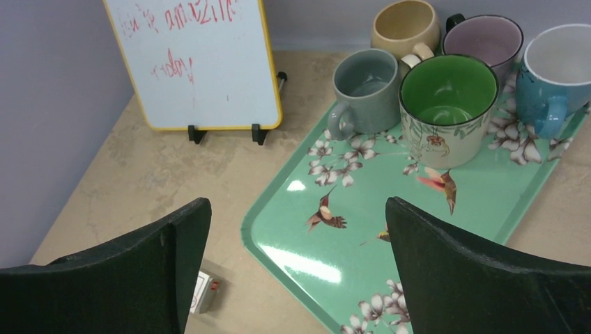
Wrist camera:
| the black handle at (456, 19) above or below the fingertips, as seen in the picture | above |
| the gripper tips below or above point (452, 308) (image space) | above |
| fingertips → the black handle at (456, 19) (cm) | 41.1 |
